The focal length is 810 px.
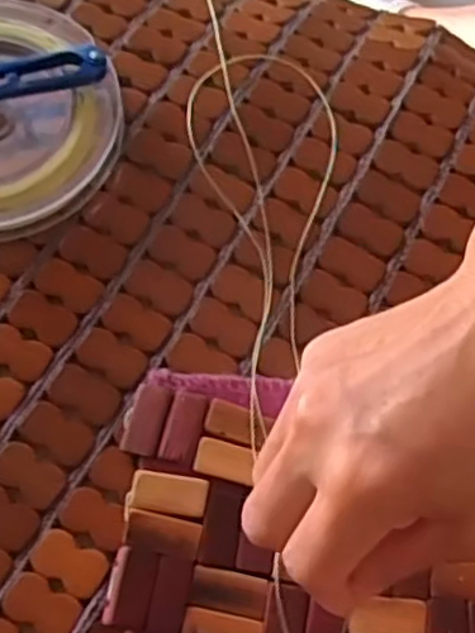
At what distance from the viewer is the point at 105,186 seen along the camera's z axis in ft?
1.172

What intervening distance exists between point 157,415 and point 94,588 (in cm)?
6.7

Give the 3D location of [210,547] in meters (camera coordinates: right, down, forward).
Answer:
(-0.010, 0.085, 0.294)

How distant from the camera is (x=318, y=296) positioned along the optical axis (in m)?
0.344

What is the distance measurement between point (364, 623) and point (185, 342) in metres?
0.128

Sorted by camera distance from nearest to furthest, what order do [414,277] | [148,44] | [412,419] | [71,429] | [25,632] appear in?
[412,419] → [25,632] → [71,429] → [414,277] → [148,44]

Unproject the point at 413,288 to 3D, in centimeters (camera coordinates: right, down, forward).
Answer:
(7.5, -1.2, 34.8)

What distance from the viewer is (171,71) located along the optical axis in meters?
0.382

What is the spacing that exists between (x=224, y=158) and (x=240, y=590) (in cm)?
18.6

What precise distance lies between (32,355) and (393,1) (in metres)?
0.575

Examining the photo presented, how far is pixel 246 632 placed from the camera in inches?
11.17

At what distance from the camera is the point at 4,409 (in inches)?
12.47

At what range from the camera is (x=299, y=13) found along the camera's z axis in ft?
1.350

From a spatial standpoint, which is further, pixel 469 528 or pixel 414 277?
pixel 414 277

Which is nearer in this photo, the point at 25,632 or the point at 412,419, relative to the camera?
the point at 412,419

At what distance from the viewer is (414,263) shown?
35.2 centimetres

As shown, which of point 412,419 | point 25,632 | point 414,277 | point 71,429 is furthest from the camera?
point 414,277

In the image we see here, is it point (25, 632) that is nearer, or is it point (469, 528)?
point (469, 528)

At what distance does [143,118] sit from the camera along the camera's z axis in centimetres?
36.9

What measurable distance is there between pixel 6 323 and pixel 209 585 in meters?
0.133

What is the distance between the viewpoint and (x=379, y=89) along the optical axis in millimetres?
386

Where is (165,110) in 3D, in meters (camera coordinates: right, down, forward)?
(-0.033, -0.093, 0.372)
